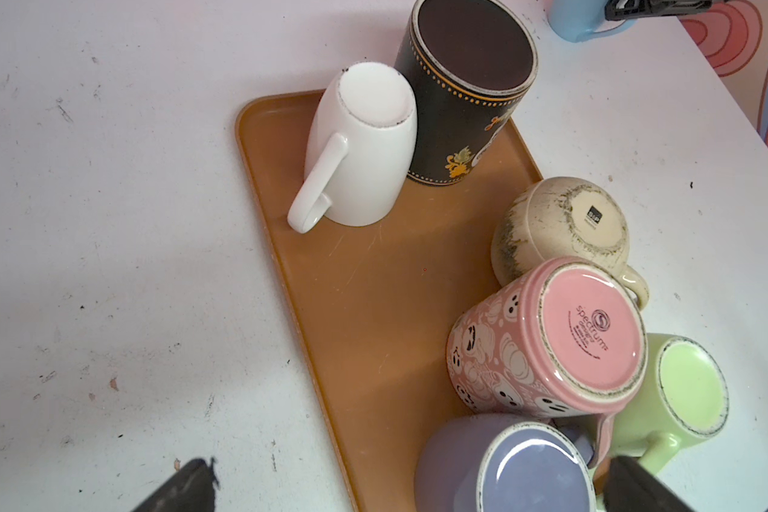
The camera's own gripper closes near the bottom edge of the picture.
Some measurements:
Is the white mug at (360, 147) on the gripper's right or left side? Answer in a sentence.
To center on the white mug at (360, 147), the arm must translate left.
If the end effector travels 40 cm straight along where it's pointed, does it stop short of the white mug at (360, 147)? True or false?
false
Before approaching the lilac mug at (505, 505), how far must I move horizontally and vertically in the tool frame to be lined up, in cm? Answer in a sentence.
To line the gripper up with the lilac mug at (505, 505) in its own frame, it should move 5.2 cm right and 11.9 cm down.
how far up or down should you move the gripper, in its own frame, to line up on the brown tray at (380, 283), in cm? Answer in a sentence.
The up/down move of the end effector in its own frame that lines it up with the brown tray at (380, 283) is 7.9 cm down.
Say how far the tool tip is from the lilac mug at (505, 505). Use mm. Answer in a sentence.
From the end effector fingertips to the lilac mug at (505, 505) it is 149 mm.
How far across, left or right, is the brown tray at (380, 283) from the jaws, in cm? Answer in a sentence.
The side offset from the fingertips to the brown tray at (380, 283) works out to 2.1 cm left.
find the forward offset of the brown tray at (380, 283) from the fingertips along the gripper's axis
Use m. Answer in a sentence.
To be level with the brown tray at (380, 283), the gripper must still advance 0.223 m.
